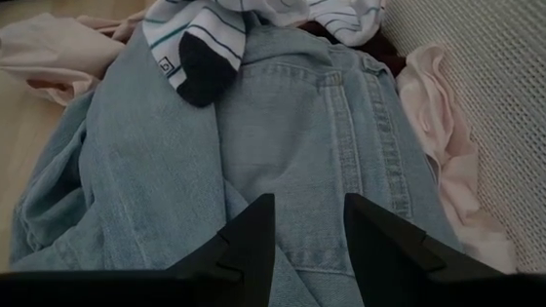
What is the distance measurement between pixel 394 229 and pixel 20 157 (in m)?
0.351

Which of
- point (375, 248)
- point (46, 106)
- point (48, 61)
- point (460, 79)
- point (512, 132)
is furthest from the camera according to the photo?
point (46, 106)

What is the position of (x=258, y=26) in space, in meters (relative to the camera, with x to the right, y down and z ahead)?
(-0.010, -0.093, 0.231)

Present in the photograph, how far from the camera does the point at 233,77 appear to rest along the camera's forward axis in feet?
0.703

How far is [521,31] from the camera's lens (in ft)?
0.535

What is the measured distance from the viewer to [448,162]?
0.223m

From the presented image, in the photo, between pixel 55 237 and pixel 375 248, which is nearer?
pixel 375 248

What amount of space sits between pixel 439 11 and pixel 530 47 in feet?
0.261

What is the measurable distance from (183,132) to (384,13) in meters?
0.224

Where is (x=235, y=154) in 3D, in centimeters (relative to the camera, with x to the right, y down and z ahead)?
(-2.5, 0.1, 20.9)

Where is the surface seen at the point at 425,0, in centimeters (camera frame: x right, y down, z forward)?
(11.6, -11.7, 23.6)

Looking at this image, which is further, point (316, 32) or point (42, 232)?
point (316, 32)

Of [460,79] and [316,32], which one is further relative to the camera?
[316,32]

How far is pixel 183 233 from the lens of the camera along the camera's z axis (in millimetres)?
189

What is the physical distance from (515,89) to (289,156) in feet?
0.447

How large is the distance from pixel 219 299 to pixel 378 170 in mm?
157

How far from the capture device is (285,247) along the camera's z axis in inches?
7.12

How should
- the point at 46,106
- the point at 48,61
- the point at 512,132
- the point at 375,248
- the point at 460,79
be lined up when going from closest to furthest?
the point at 375,248
the point at 512,132
the point at 460,79
the point at 48,61
the point at 46,106

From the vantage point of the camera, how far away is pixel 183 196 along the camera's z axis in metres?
0.195

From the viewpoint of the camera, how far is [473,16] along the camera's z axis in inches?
7.59

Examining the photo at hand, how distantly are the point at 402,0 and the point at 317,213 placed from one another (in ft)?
0.670

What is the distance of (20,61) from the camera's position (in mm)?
286

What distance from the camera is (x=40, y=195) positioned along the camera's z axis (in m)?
0.225
